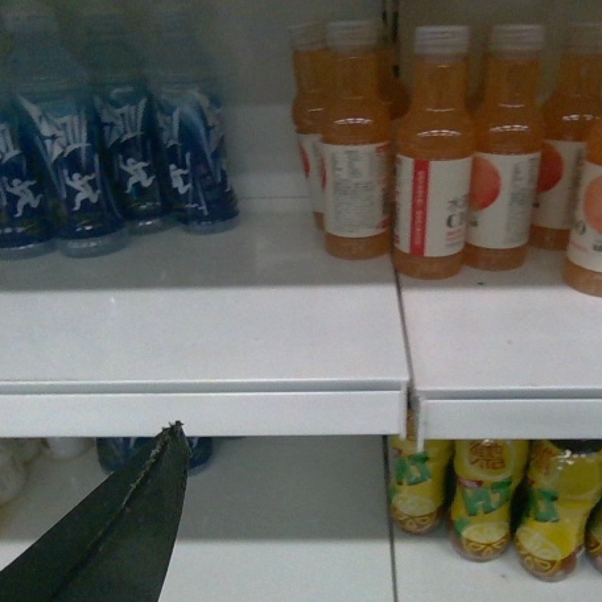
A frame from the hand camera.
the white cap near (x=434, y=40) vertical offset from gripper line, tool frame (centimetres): 5.7 up
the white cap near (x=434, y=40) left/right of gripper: right
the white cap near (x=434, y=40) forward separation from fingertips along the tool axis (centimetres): 35.9
